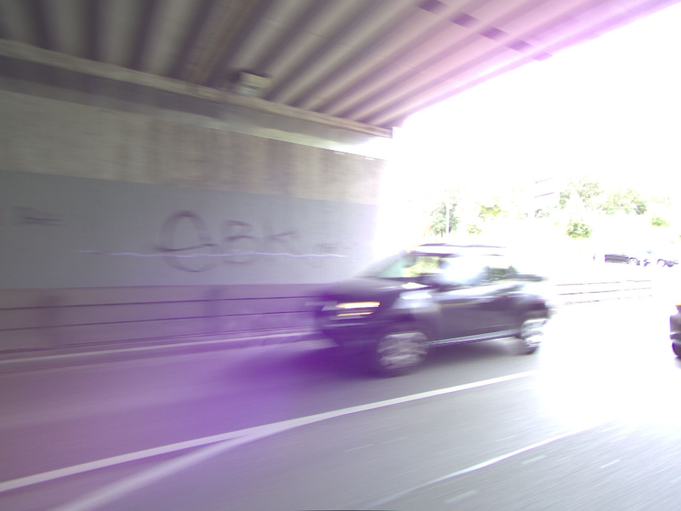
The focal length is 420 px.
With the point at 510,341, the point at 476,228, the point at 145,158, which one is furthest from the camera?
the point at 476,228

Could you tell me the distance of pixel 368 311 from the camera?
221 inches

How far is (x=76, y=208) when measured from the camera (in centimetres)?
779

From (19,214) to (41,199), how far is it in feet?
1.35

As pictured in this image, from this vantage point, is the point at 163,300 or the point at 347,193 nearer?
the point at 163,300

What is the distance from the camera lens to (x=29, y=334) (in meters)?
5.48

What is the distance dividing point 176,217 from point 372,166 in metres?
5.17

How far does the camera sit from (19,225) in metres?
7.37

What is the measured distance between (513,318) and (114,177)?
7.59 m

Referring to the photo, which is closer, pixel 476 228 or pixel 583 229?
pixel 583 229

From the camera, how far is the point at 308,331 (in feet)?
23.6

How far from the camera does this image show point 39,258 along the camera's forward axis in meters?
7.53

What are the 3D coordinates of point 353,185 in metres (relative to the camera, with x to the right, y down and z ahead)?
(0.33, -1.73, 10.84)

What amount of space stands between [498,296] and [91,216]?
728cm

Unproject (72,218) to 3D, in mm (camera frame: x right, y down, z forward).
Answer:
(-4882, -648, 7769)

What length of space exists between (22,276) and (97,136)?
2.74 m

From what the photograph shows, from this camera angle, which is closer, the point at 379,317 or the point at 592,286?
the point at 379,317

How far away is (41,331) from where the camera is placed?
5.61 metres

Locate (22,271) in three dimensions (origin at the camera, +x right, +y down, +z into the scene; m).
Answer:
(-5.51, 0.27, 7.41)

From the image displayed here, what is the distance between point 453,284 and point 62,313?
5.29m

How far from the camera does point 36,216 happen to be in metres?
7.50

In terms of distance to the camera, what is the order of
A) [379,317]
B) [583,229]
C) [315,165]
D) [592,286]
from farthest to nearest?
[583,229] > [592,286] > [315,165] > [379,317]

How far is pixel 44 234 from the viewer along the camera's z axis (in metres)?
7.58
